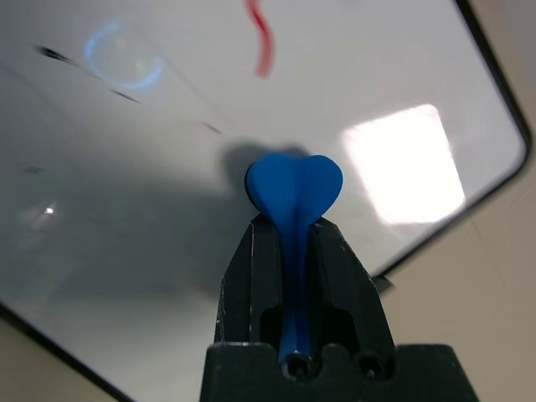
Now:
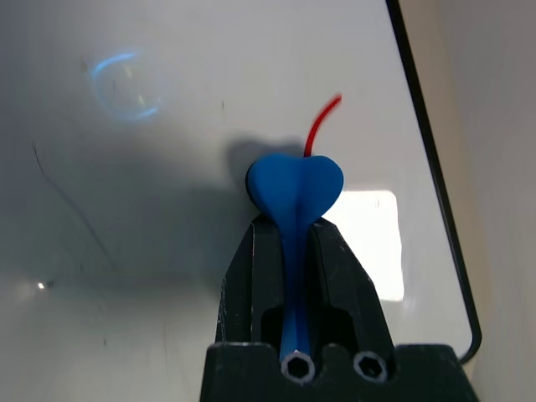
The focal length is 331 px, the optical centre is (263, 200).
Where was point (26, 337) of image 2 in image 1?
[26, 245]
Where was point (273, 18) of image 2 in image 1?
out of view
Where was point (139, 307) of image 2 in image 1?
[124, 194]
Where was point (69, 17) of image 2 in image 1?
out of view
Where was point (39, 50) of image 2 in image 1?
out of view
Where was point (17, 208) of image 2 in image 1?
out of view
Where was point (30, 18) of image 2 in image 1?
out of view
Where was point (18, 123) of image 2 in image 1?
out of view
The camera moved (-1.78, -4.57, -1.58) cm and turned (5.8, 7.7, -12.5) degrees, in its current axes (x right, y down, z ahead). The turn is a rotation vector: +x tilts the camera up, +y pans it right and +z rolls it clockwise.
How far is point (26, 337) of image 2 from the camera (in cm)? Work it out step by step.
In image 1: (26, 245)
Lens distortion: small
With the camera's turn undone = (26, 245) rotated by (-5.8, -7.7, 12.5) degrees = (-61, 222)
Disparity in y = 222 − 337 = -115 px
Pixels from centre = 222 − 200 = 22 px
Depth = (focal length × move down − pixels from centre × move ahead) ÷ disparity = (331 × (-4.57) − 22 × (-1.58)) ÷ (-115) = (-1512.67 − (-34.76)) ÷ (-115) = -1477.91 ÷ (-115) = 12.9 cm
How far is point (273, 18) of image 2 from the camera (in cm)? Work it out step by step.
In image 1: out of view, so can't triangulate
Depth ≈ 11.6 cm
